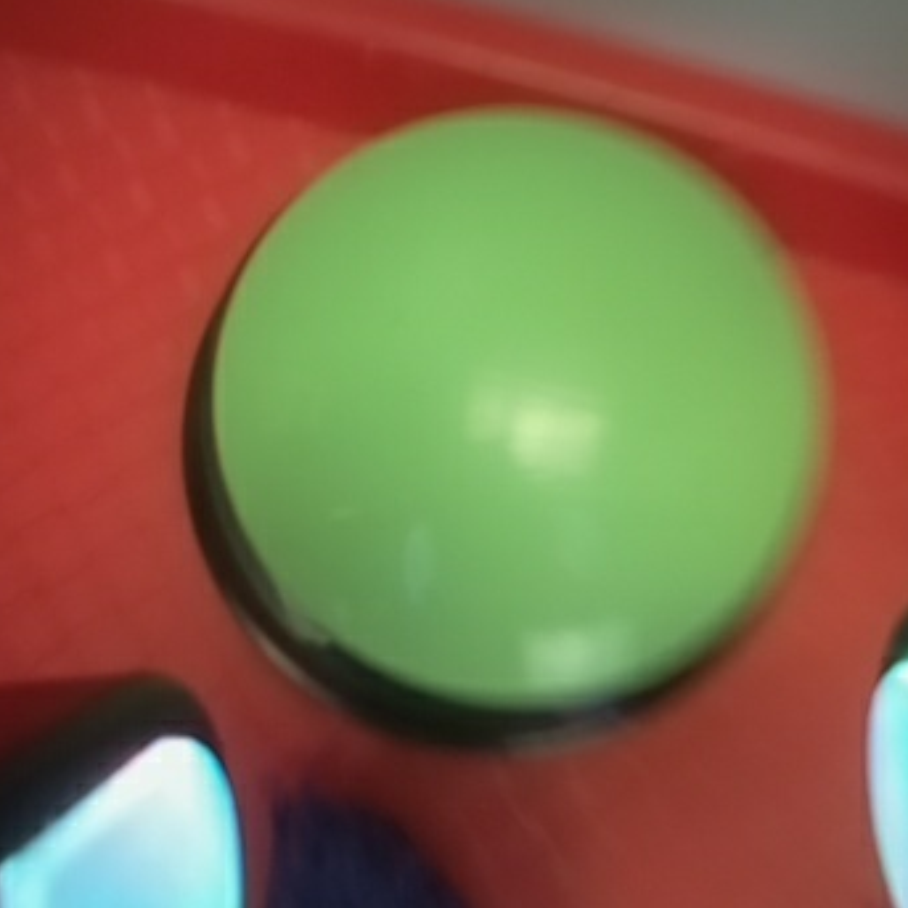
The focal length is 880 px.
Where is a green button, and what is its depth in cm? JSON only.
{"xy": [520, 387], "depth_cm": 9.7}
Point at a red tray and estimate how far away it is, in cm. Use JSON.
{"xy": [38, 117], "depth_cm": 13.3}
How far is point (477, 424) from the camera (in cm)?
9.5
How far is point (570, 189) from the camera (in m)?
0.104
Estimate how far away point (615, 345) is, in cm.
9.9
